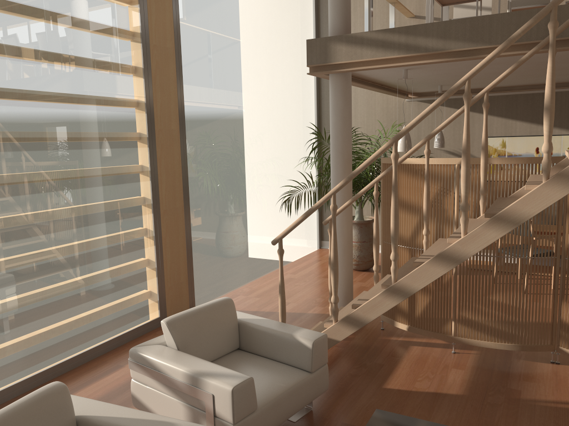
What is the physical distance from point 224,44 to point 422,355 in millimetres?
4013

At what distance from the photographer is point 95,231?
4.19 m

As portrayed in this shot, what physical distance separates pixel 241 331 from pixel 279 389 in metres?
0.64

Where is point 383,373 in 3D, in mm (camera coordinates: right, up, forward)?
(771, -1250, 3830)

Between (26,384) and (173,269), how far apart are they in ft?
5.74

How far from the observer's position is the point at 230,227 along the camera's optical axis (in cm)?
601

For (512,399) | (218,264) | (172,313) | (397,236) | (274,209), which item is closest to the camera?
(397,236)

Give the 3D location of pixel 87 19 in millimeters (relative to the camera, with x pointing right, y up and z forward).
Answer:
(-1612, 1589, 4033)

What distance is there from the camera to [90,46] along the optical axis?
4.07 meters

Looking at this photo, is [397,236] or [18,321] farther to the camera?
[18,321]

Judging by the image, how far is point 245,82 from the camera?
6.16 metres

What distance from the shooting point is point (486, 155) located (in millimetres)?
3679

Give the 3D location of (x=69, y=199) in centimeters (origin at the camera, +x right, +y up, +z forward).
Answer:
(-173, 11, 396)

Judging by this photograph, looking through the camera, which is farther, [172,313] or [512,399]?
[172,313]

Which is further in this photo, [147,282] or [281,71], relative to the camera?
[281,71]

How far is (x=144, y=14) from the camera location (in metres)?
4.58

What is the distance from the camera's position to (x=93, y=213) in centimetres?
417

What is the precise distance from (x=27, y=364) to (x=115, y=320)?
865mm

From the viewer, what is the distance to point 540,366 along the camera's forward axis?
387 centimetres

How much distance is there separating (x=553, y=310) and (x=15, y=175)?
4.20m

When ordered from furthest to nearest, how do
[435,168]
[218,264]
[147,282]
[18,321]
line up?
[218,264], [147,282], [435,168], [18,321]

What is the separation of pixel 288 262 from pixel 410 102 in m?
3.04

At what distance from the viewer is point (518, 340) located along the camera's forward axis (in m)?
3.94
